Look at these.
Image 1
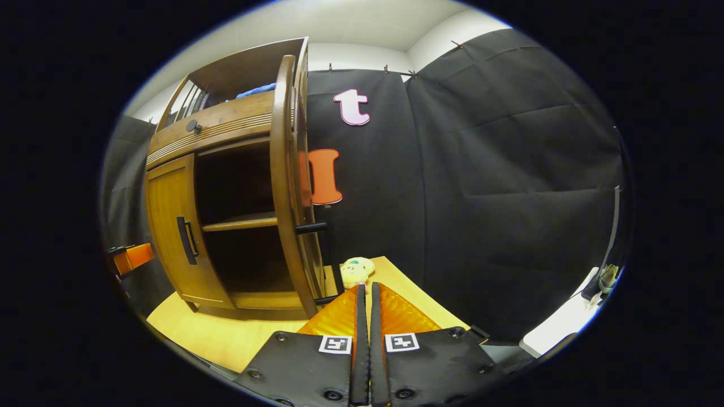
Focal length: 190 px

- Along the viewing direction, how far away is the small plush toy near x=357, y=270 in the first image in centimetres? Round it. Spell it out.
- seventy-four centimetres
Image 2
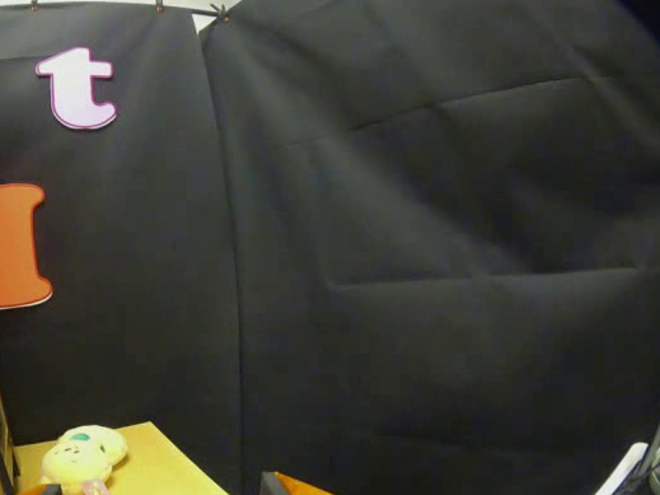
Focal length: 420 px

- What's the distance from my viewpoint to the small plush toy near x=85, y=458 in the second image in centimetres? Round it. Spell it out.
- fifty-four centimetres
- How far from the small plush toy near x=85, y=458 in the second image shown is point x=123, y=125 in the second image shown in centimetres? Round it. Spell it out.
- ninety-four centimetres
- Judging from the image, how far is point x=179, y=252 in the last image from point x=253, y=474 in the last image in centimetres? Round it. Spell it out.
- seventy-six centimetres
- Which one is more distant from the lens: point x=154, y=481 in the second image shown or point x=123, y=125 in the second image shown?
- point x=123, y=125 in the second image shown
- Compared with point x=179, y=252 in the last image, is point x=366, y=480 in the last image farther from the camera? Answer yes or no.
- no
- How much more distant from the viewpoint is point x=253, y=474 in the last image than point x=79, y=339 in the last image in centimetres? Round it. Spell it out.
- eighteen centimetres
